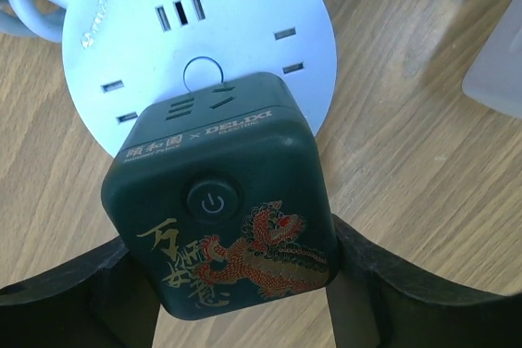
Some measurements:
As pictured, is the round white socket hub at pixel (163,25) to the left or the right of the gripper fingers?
Left
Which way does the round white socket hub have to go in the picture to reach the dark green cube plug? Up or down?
Down
